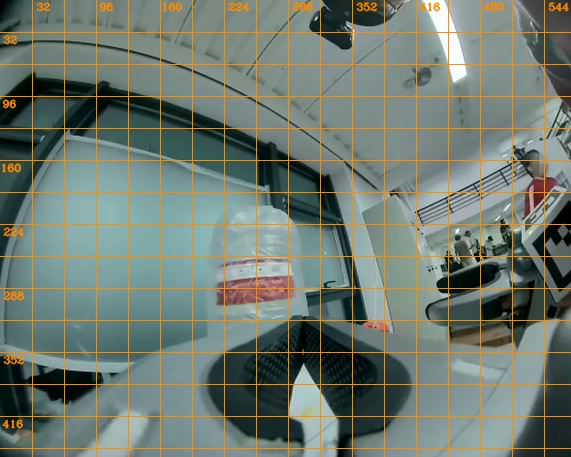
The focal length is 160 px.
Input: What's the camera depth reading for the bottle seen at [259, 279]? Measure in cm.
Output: 35.9 centimetres
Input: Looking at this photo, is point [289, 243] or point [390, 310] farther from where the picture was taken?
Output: Point [390, 310]
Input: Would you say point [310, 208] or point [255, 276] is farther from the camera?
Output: Point [310, 208]
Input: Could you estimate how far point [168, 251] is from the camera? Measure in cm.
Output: 79.5 centimetres
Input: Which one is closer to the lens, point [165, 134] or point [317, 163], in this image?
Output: Point [165, 134]
